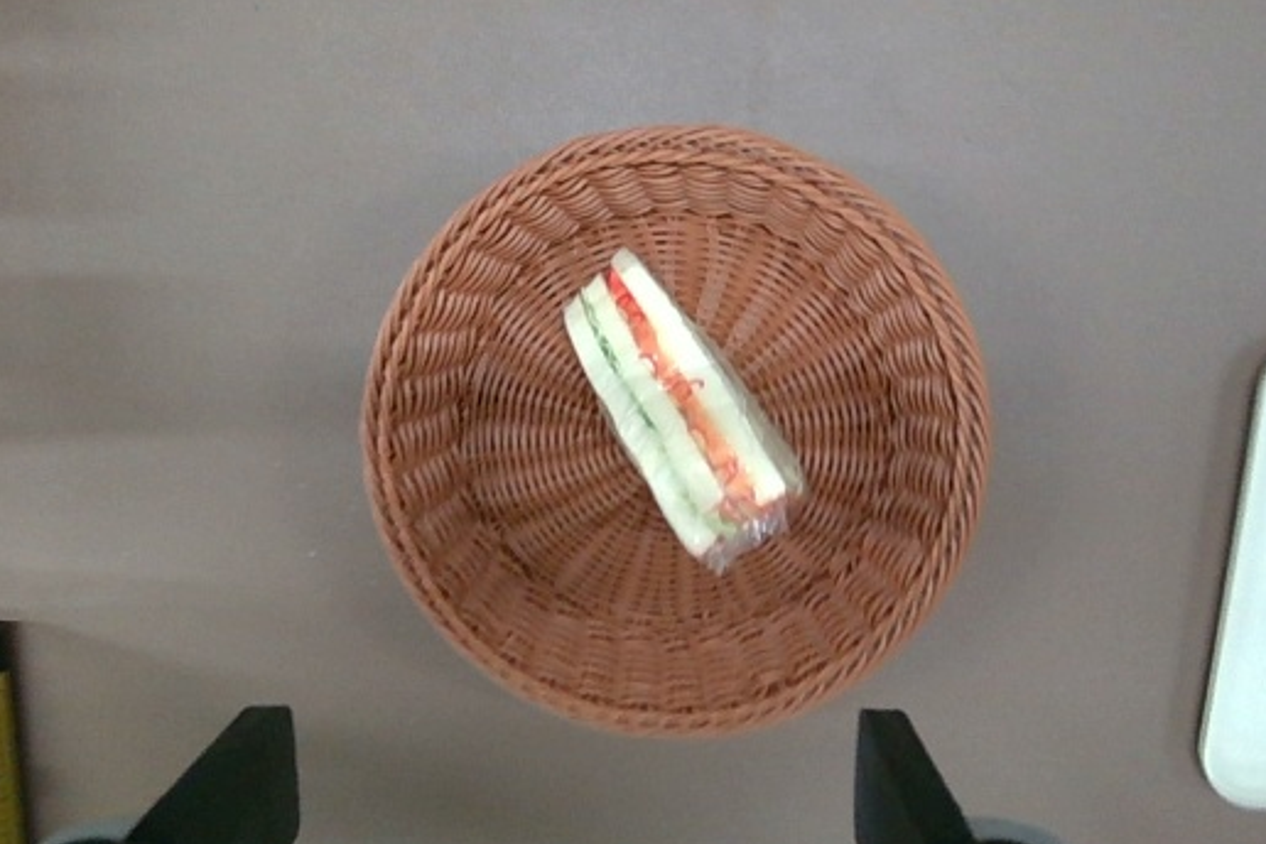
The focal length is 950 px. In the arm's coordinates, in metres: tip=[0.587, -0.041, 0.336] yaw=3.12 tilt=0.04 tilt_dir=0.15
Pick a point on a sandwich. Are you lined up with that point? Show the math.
Sandwich: pixel (683, 413)
Going straight down, the gripper lands at: (642, 445)
Gap right in the image ≈ 0.017 m
Gap up in the image ≈ 0.014 m
Image right, in the arm's axes = (cos(yaw), sin(yaw)) = (cos(3.12), sin(3.12)) = (-1.000, 0.022)
Image up, in the arm's axes = (-sin(yaw), cos(yaw)) = (-0.022, -1.000)
Move = gap right × image right + gap up × image up = 0.017 × (-1.000, 0.022) + 0.014 × (-0.022, -1.000) = (-0.017, -0.014) m
New position = tip + move = (0.587, -0.041) + (-0.017, -0.014) = (0.570, -0.055) m
Length of the move = √((-0.017)² + (-0.014)²) = 0.022 m
Lined up (within 0.02 m)? 0.022 ≥ 0.02, so no
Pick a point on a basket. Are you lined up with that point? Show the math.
Basket: pixel (455, 531)
Going straight down, the gripper lands at: (642, 445)
Gap right in the image ≈ -0.099 m
Gap up in the image ≈ -0.059 m
Image right, in the arm's axes = (cos(yaw), sin(yaw)) = (cos(3.12), sin(3.12)) = (-1.000, 0.022)
Image up, in the arm's axes = (-sin(yaw), cos(yaw)) = (-0.022, -1.000)
Move = gap right × image right + gap up × image up = -0.099 × (-1.000, 0.022) + (-0.059) × (-0.022, -1.000) = (0.100, 0.057) m
New position = tip + move = (0.587, -0.041) + (0.100, 0.057) = (0.687, 0.016) m
Length of the move = √(0.100² + 0.057²) = 0.115 m
Lined up (within 0.02 m)? 0.115 ≥ 0.02, so no
